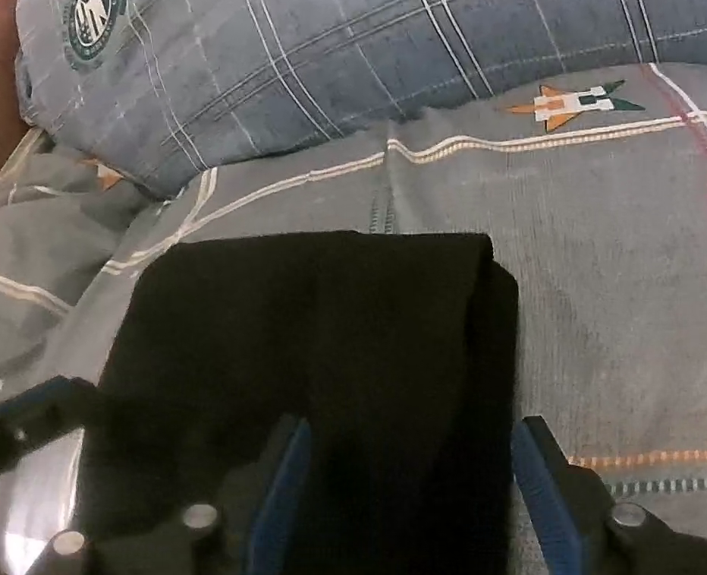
- Is the spot at column 223, row 314 at less than 0.1 metres from the camera?
- Nope
- For this image, determine the depth of the spot at column 413, row 26.
- ~0.347 metres
- camera to the spot at column 334, row 532 longer than camera to the spot at column 203, row 408?
- Nope
